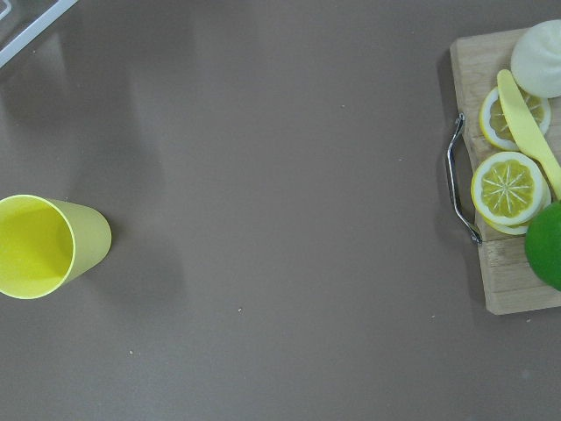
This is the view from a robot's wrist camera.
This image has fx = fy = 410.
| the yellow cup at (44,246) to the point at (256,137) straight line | 209 millimetres |
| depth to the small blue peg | Not in view |
